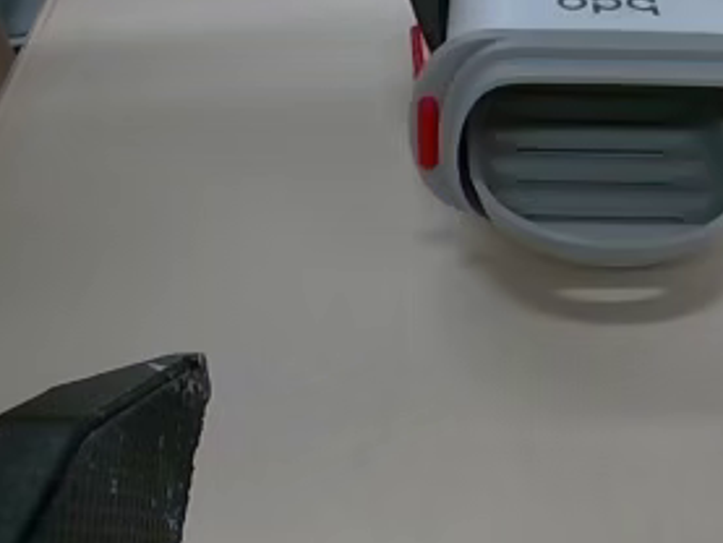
From the lens, the spot at (x=452, y=137) is about 19.0cm away.
The camera sees the spot at (x=617, y=105) at a depth of 19.7cm.
From the viewpoint of this photo, the spot at (x=604, y=403) is 17.9cm away.
The camera is separated from the spot at (x=439, y=168) by 19.5cm.
